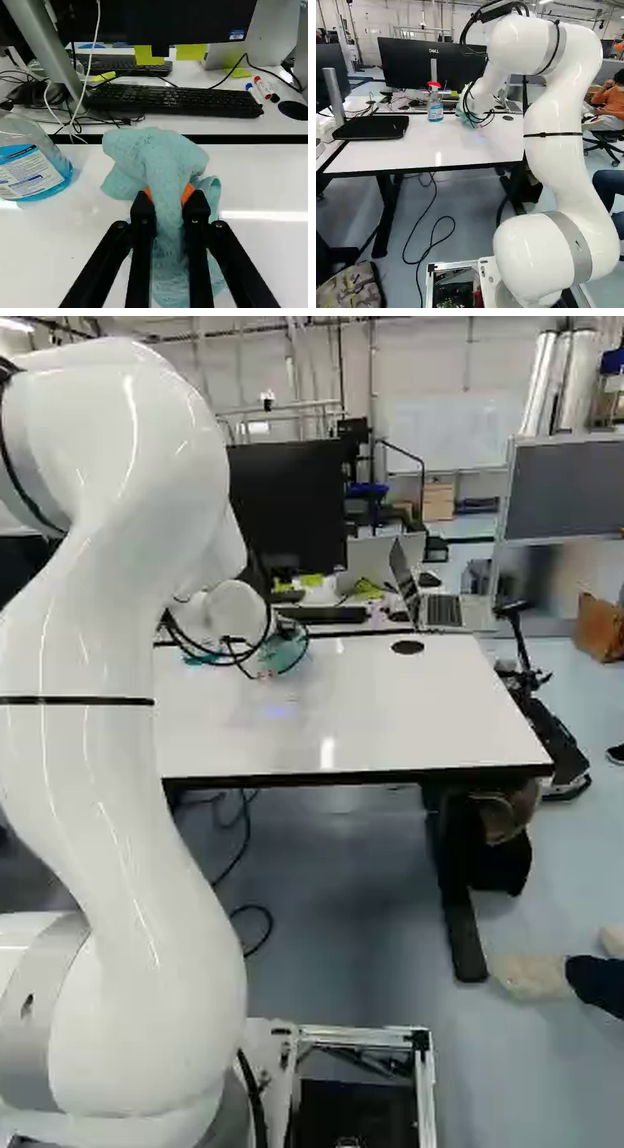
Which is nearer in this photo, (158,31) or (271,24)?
(158,31)

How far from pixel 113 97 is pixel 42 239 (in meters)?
0.332

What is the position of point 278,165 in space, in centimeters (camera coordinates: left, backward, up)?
(-25.2, -28.6, -2.4)

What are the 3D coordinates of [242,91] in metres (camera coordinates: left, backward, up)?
(-0.256, -0.428, 0.181)

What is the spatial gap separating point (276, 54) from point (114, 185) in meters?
0.728

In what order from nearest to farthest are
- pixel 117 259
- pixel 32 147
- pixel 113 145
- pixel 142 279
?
pixel 142 279, pixel 117 259, pixel 113 145, pixel 32 147

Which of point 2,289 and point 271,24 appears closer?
point 2,289

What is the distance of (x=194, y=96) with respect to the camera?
1.339 ft

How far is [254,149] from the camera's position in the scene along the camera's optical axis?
0.318m

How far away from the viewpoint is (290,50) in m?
0.517

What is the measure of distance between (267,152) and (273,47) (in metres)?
0.460

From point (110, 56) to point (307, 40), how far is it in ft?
2.215

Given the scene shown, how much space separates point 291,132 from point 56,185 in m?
0.506

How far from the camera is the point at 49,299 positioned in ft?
0.621

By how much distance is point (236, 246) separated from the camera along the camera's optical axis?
9.8 centimetres

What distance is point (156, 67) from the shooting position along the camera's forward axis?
0.566 meters

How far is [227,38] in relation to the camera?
0.344 m

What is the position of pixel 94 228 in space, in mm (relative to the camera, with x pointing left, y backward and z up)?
(91, -242, -116)

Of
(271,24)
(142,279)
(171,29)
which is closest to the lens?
(142,279)

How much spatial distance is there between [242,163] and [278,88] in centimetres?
36.1

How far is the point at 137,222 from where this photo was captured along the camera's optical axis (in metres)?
0.124

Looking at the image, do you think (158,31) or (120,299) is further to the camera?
(158,31)

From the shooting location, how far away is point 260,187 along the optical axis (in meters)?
0.260
